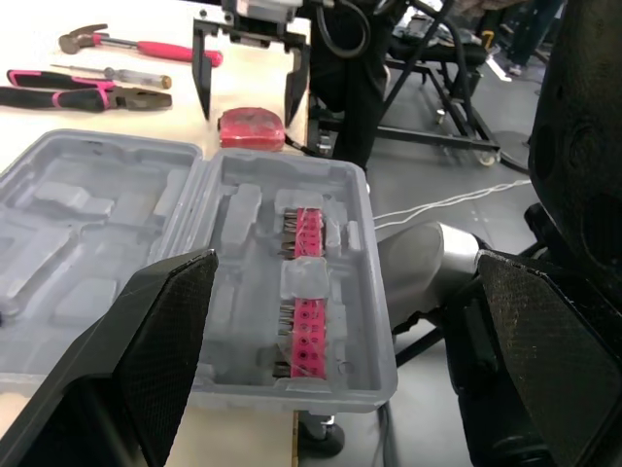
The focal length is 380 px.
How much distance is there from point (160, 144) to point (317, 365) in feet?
0.69

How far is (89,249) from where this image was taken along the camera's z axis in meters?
0.23

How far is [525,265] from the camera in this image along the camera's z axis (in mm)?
83

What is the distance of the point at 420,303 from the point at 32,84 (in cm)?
42.3

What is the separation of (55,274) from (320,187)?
18.5 centimetres

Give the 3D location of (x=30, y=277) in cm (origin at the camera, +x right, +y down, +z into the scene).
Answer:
(-15.2, 2.5, 20.6)

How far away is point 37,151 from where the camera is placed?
0.28 metres

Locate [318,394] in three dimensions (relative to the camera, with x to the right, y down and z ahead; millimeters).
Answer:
(3, 73, 171)

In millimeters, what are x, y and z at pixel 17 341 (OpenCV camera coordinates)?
(-141, 52, 182)

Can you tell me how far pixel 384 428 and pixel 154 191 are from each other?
0.83 m

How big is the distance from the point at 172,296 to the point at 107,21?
600 millimetres

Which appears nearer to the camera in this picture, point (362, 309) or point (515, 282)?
point (515, 282)

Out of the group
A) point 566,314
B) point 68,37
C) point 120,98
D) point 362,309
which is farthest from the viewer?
point 68,37

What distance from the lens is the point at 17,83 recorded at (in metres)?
0.36

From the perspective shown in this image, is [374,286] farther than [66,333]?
Yes

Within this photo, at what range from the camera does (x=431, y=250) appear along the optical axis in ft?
1.16

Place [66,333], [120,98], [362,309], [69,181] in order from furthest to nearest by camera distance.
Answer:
[120,98] > [69,181] > [362,309] > [66,333]

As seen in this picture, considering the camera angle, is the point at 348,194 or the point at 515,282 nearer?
the point at 515,282

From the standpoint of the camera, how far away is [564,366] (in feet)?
0.22

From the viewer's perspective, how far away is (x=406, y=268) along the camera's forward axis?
0.36m

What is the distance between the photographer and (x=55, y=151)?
28.5cm

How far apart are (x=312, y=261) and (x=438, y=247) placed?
162mm

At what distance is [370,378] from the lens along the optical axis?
0.647ft
